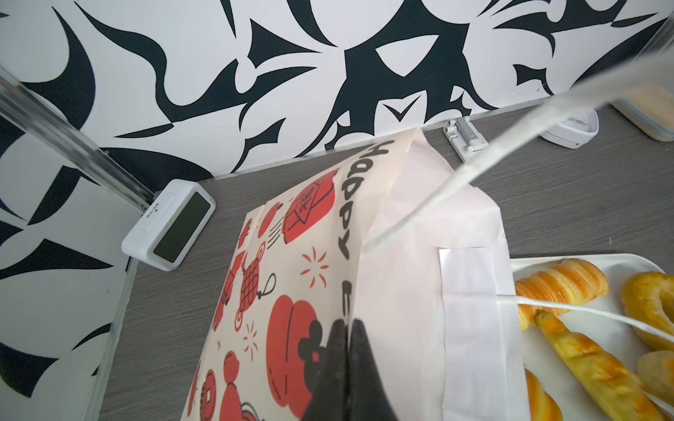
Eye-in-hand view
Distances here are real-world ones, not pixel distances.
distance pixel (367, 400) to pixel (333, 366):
0.5 inches
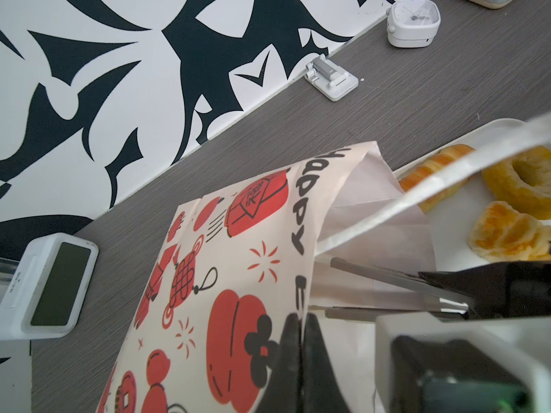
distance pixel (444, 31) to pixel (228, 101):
18.3 inches
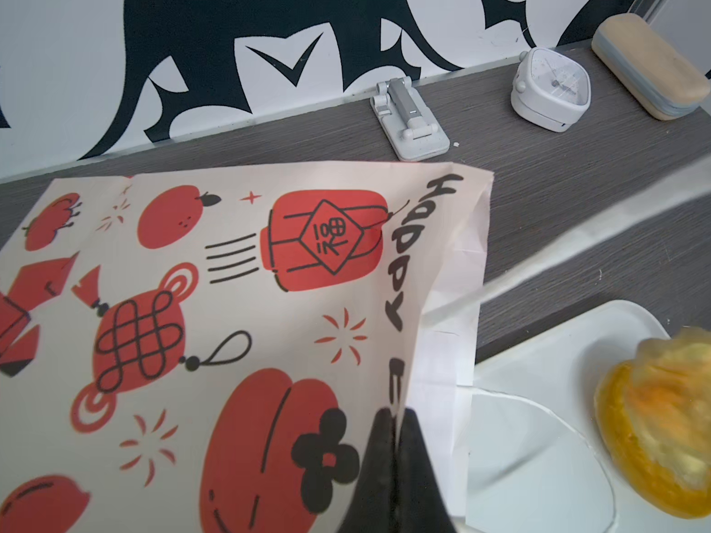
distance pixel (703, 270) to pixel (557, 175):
7.1 inches
